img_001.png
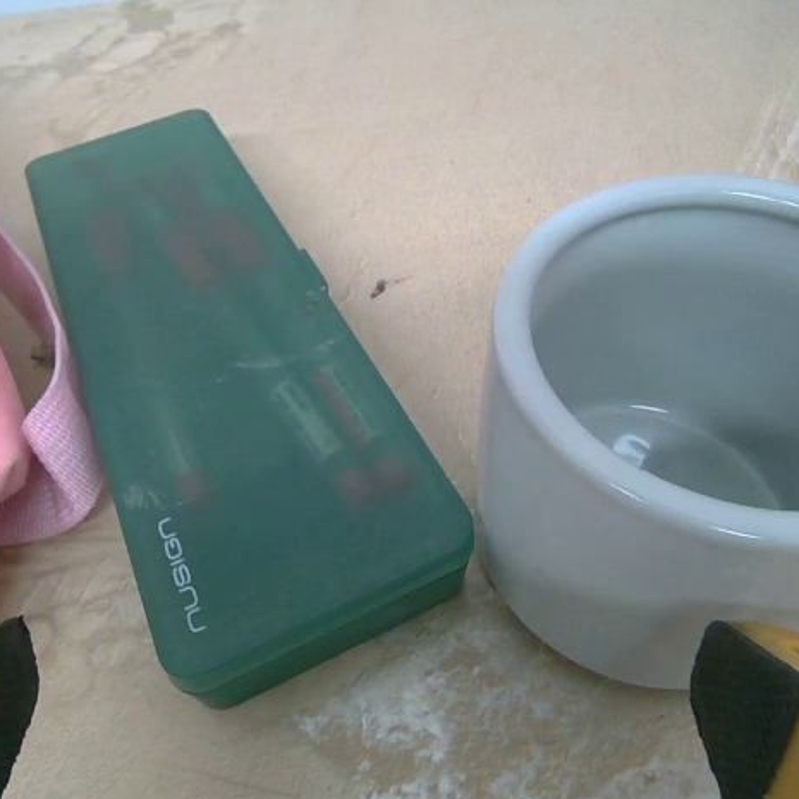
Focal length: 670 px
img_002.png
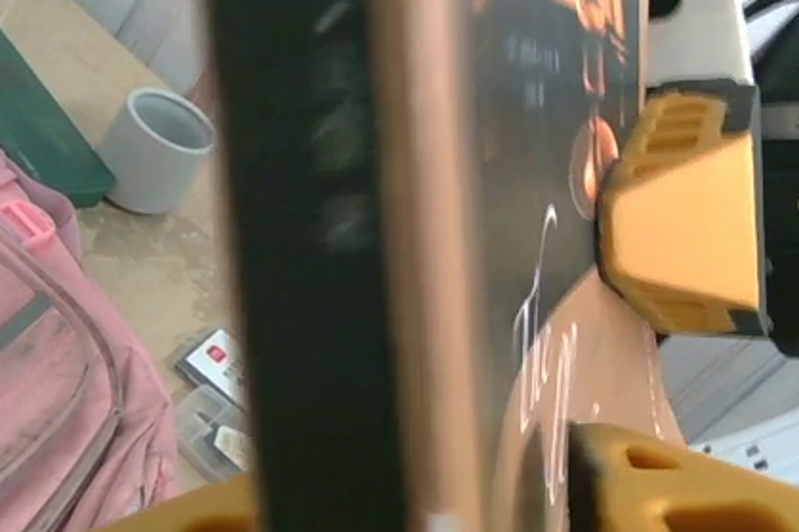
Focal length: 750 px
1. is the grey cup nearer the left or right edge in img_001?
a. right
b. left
a.
